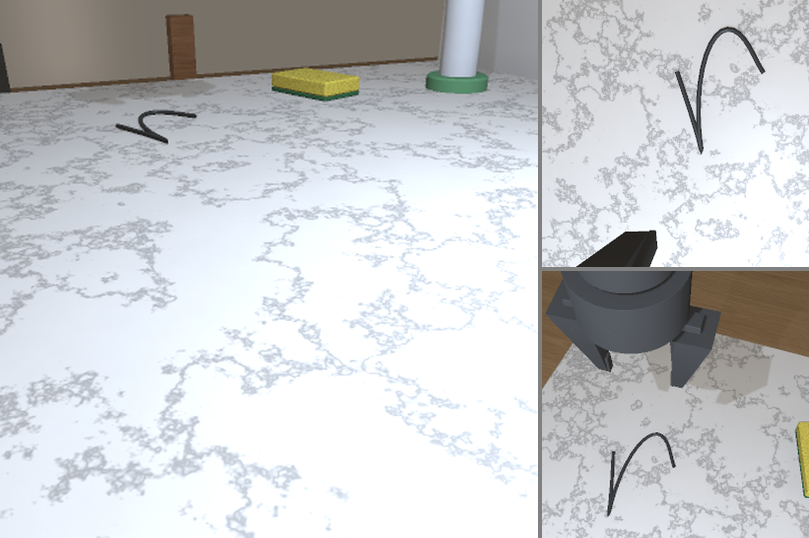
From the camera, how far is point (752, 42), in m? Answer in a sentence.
I'd estimate 0.382 meters.
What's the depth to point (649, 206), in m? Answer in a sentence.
I'd say 0.454 meters.
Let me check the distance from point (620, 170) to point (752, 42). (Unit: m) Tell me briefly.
~0.221 meters
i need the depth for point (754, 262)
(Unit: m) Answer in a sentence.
The camera is 0.432 meters from point (754, 262).
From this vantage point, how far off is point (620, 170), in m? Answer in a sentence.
It's 0.454 meters away.
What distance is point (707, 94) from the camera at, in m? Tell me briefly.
Looks like 0.407 meters.
